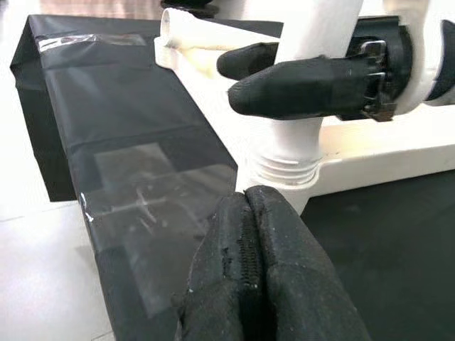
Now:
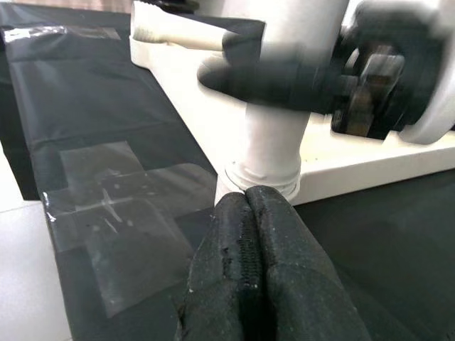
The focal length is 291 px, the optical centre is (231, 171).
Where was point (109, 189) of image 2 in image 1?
[143, 190]
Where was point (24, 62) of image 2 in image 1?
[58, 70]
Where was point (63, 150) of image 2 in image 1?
[98, 152]
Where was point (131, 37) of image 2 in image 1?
[157, 43]
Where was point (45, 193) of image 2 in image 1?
[82, 194]
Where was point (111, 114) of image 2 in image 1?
[141, 117]
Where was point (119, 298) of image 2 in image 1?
[158, 297]
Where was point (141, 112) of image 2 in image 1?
[170, 115]
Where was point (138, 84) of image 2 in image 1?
[165, 87]
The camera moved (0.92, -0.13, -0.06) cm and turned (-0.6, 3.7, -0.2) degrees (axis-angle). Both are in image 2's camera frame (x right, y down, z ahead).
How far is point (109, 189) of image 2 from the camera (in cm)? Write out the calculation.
In image 1: (143, 190)
Lens distortion: small
Without the rotation = (143, 190) rotated by (0.6, -3.7, 0.2) degrees = (122, 187)
Parallax in x = 122 - 109 = 13 px
Pixels from centre = 122 - 231 = -109 px
Depth = (focal length · move right - pixels from centre · move ahead) / parallax = (291 · 0.92 - (-109) · (-0.06)) / 13 = (267.72 - 6.54) / 13 = 261.18 / 13 = 20.1 cm
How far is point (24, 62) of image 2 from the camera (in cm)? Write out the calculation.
In image 1: (58, 70)
Lens distortion: small
Without the rotation = (58, 70) rotated by (0.6, -3.7, 0.2) degrees = (31, 62)
Parallax in x = 31 - 24 = 7 px, too small to triangulate
Depth by eye ≈ 36.0 cm
